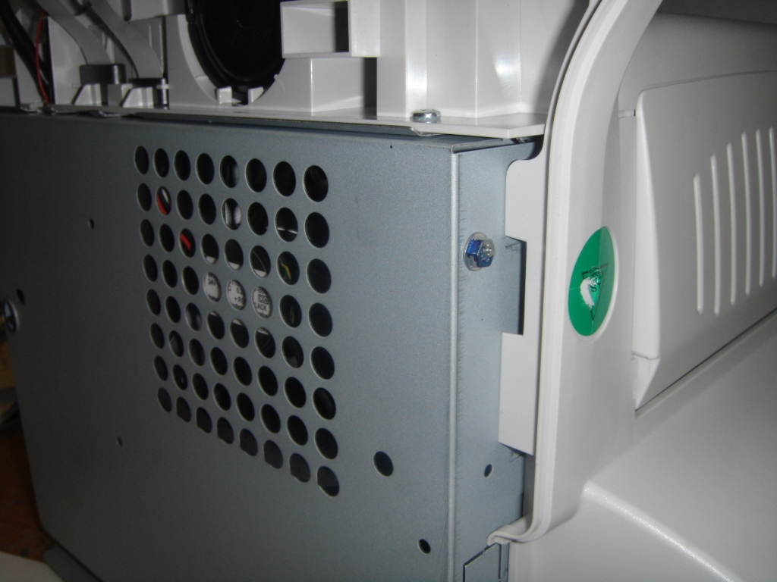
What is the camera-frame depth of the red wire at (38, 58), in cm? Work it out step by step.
Opposite edges: (40, 13), (44, 104)
Physical span across the view ≈ 3.3 cm
Span in pixels = √((44 − 40)² + (104 − 13)²) = 91 px
Focal length ≈ 790 px
Distance from the camera = focal length × physical span ÷ span in pixels = 790 × 3.3 ÷ 91 = 28.6 cm
